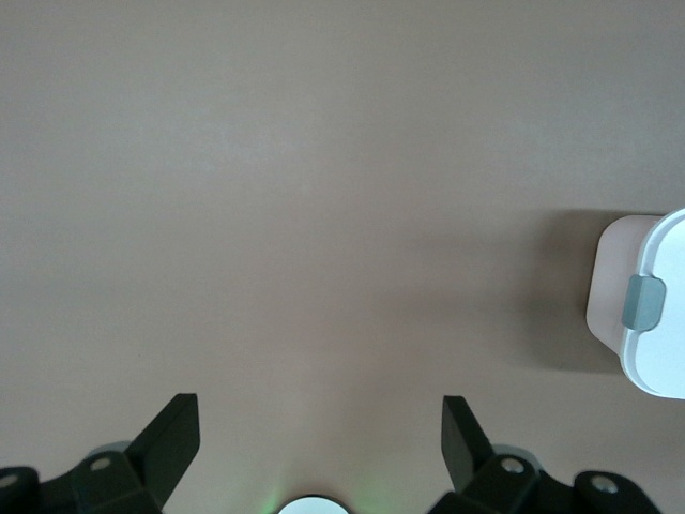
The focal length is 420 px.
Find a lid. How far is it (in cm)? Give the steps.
Location: (653, 350)
Edges: (652, 227), (652, 393)
Size in pixels = 393 - 227 = 166 px
Physical size ≈ 20.4 cm
Distance from the camera = focal length * physical size / size in pixels = 420 * 20.4 / 166 = 51.6 cm
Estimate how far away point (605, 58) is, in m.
0.579
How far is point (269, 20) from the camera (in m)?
0.577
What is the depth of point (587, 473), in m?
0.099
